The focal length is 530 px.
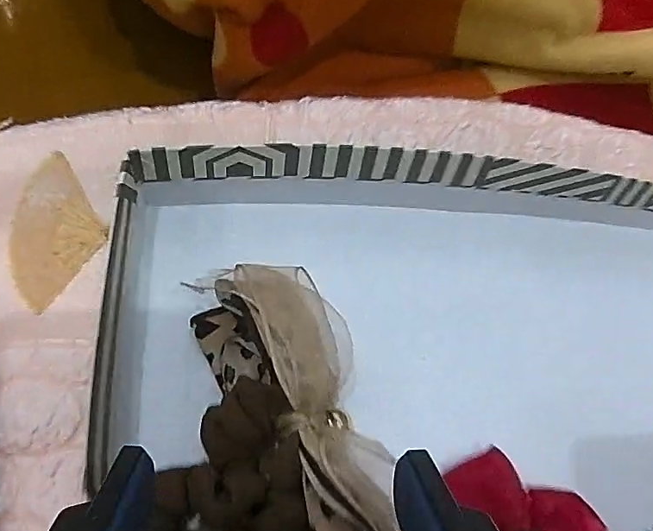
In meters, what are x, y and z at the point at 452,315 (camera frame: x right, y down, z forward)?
(0.051, 0.019, 0.209)

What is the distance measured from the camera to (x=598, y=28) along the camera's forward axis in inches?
9.44

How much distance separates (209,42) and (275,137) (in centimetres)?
11.7

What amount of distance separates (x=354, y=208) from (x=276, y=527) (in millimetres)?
135

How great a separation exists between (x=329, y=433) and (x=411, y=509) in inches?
2.05

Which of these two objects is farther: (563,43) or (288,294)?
(563,43)

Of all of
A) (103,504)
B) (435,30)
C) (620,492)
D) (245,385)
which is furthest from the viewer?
(435,30)

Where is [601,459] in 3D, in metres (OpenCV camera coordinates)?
(0.115, 0.075, 0.186)

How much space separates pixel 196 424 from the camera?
0.172 metres

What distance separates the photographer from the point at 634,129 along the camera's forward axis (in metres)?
0.279

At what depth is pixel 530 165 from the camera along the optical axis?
0.213 meters

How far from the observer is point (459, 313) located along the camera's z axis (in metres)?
0.210

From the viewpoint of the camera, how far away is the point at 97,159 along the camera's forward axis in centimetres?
20.9

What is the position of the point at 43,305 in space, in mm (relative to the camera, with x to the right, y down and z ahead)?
(-110, 13, 187)

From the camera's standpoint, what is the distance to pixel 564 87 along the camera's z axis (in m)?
0.263

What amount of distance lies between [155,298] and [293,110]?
3.95 inches

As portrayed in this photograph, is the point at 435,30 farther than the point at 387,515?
Yes

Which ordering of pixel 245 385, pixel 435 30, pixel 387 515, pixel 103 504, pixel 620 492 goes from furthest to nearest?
pixel 435 30 → pixel 620 492 → pixel 245 385 → pixel 387 515 → pixel 103 504

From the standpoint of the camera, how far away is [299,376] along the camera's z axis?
0.160m

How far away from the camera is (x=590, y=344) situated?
0.696ft

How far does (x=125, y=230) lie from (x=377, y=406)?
0.360 ft

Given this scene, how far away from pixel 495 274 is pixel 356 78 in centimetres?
11.4

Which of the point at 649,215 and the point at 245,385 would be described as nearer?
the point at 245,385
